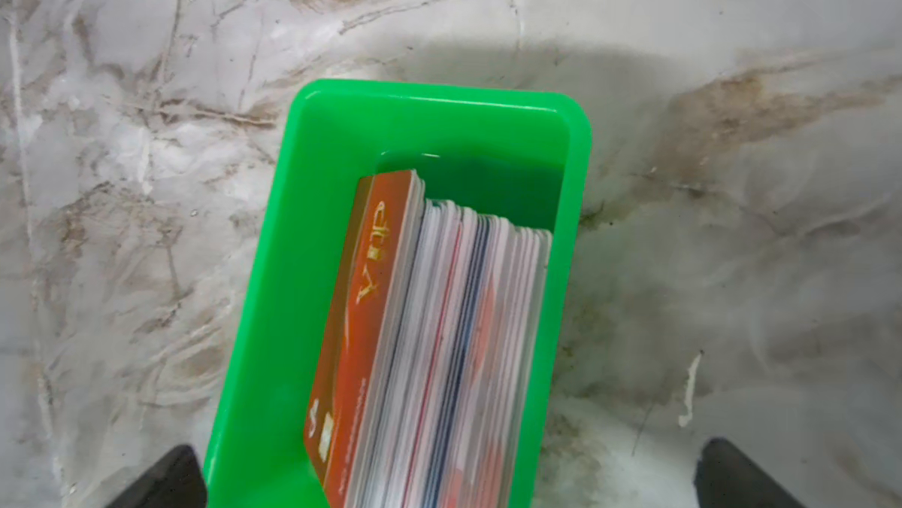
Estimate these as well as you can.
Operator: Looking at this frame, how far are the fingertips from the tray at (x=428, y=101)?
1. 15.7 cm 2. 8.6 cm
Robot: 2. 8.6 cm
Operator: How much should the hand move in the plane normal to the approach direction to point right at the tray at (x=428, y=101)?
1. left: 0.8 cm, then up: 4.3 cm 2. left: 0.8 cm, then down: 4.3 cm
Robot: 1. left: 0.8 cm, then up: 4.3 cm
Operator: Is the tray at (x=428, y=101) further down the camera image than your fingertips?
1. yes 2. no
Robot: 2. no
